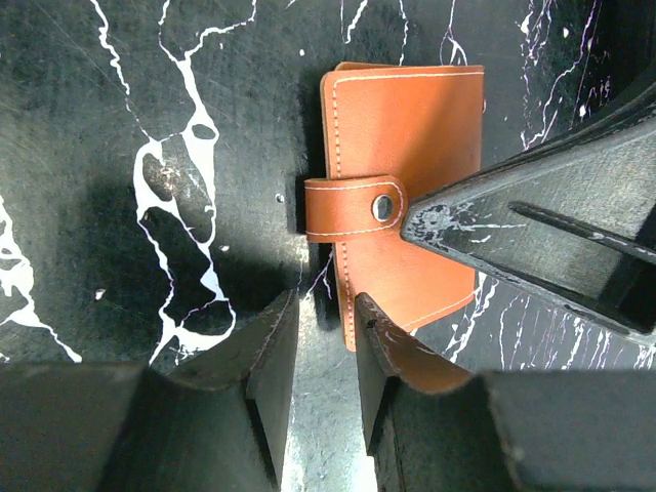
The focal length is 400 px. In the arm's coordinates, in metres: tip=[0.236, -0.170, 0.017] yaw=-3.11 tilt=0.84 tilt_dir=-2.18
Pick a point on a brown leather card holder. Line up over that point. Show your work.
Brown leather card holder: at (402, 125)
Where the gripper would land: (310, 294)
Gap right in the image ≈ 0.028 m
Gap up in the image ≈ 0.064 m
Image right, in the arm's axes = (cos(yaw), sin(yaw)) = (cos(-3.11), sin(-3.11)) = (-1.000, -0.032)
Image up, in the arm's axes = (-sin(yaw), cos(yaw)) = (0.032, -1.000)
Move = gap right · image right + gap up · image up = 0.028 · (-1.000, -0.032) + 0.064 · (0.032, -1.000) = (-0.026, -0.065) m
Goal = tip + move = (0.236, -0.170) + (-0.026, -0.065) = (0.210, -0.235) m
Distance to move = √((-0.026)² + (-0.065)²) = 0.070 m
Lined up before moving (within 0.02 m)? 0.070 ≥ 0.02, so no
